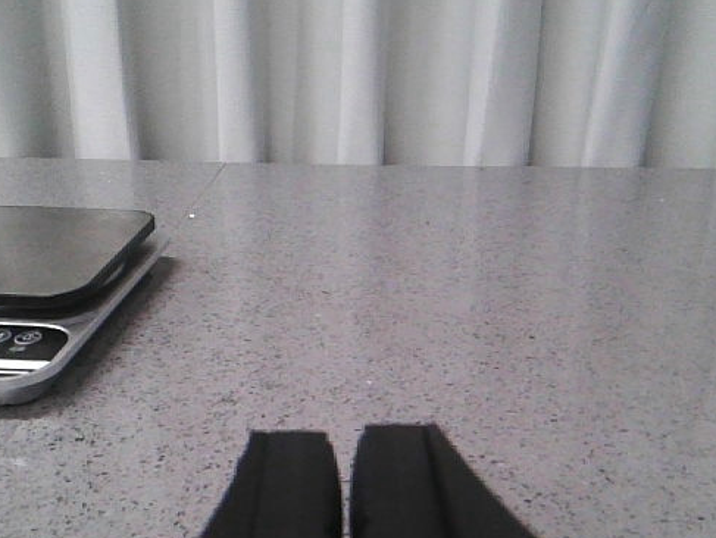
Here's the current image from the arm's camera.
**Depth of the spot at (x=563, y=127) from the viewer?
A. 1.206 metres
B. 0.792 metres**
B. 0.792 metres

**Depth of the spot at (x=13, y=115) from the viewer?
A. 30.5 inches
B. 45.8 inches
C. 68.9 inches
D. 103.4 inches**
A. 30.5 inches

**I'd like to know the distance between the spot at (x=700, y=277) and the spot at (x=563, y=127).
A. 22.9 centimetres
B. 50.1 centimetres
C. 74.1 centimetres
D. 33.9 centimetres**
D. 33.9 centimetres

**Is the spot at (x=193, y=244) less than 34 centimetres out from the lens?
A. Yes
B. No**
B. No

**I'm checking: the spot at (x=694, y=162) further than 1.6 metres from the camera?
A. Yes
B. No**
B. No

